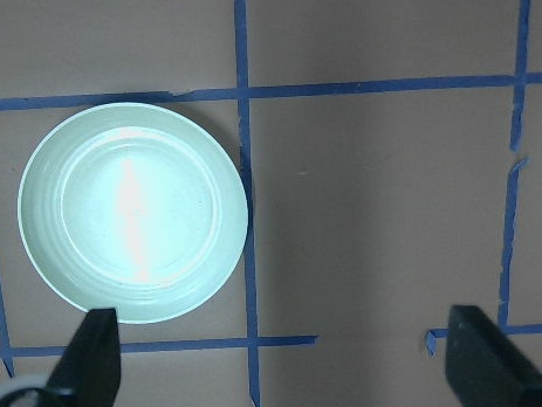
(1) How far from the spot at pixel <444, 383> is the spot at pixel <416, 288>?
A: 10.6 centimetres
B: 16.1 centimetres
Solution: A: 10.6 centimetres
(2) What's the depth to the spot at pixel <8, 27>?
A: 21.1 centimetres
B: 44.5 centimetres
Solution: B: 44.5 centimetres
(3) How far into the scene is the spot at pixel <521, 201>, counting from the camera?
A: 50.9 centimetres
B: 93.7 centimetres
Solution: A: 50.9 centimetres
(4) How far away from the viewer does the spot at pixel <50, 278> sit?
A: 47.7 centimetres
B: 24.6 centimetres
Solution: A: 47.7 centimetres
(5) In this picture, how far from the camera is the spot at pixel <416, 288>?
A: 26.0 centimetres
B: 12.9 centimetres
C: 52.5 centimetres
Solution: C: 52.5 centimetres
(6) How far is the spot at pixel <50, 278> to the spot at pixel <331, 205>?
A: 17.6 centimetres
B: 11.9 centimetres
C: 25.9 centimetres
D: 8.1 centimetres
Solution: C: 25.9 centimetres
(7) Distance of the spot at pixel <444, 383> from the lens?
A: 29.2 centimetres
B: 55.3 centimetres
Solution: B: 55.3 centimetres
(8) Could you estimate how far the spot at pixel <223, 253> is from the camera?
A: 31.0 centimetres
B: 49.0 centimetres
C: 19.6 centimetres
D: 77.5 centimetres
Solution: B: 49.0 centimetres
